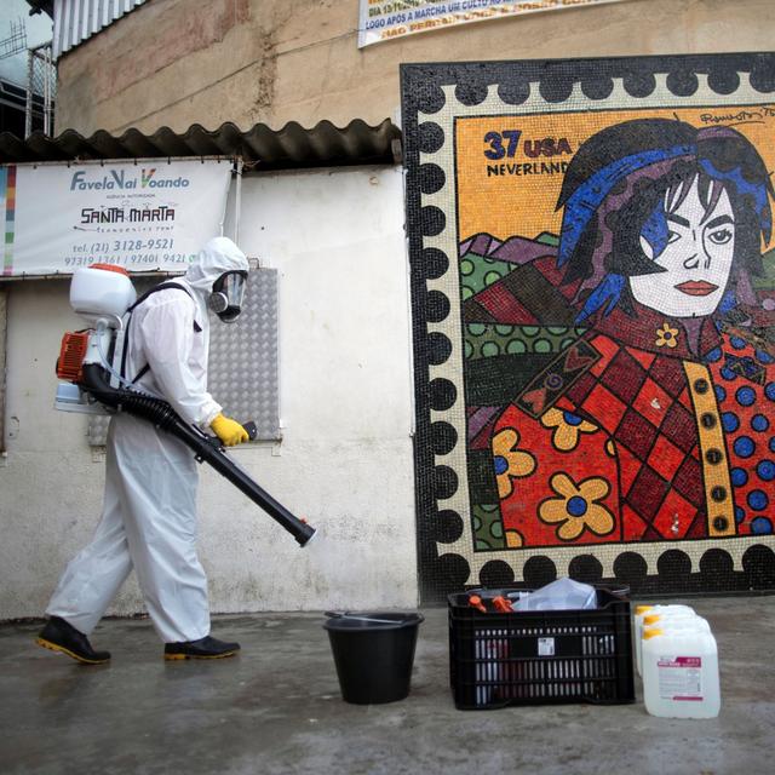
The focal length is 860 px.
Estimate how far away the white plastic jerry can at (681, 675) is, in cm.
298.0
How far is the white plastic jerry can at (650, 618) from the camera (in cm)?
343.8
